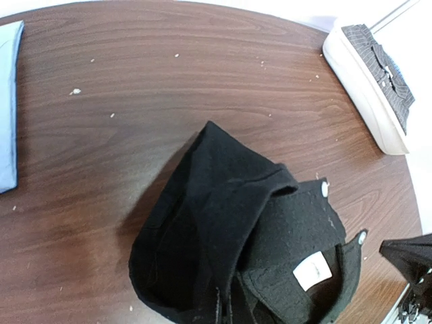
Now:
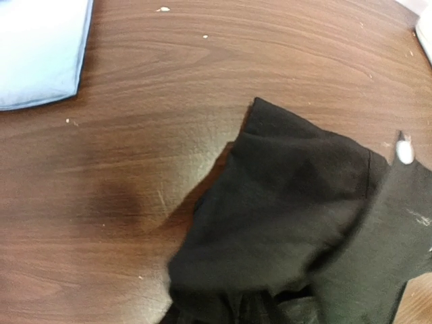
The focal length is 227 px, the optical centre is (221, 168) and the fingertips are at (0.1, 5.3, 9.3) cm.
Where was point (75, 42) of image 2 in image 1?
[7, 140]
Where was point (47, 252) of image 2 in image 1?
[22, 316]
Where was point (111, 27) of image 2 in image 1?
[34, 115]
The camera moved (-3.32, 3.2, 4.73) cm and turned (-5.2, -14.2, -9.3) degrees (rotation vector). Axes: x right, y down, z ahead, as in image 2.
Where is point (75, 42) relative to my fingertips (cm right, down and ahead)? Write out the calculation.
In image 1: (7, 140)
Lens distortion: too large to triangulate
Depth by eye ~ 14.2 cm
Right of the camera ~ -12.1 cm
Down from the camera ~ -10.5 cm
From the fingertips = (right, down, depth) - fingertips = (-12.1, -10.5, 14.2) - (0.1, 5.3, 9.3) = (-12.2, -15.8, 4.9) cm
Between the fingers? no
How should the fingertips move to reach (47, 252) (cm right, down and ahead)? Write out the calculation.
In image 1: (22, 316)
Lens distortion: too large to triangulate
Depth by eye ~ 13.9 cm
Right of the camera ~ -14.2 cm
Down from the camera ~ 6.8 cm
From the fingertips = (right, down, depth) - fingertips = (-14.2, 6.8, 13.9) - (0.1, 5.3, 9.3) = (-14.3, 1.5, 4.6) cm
Between the fingers? no
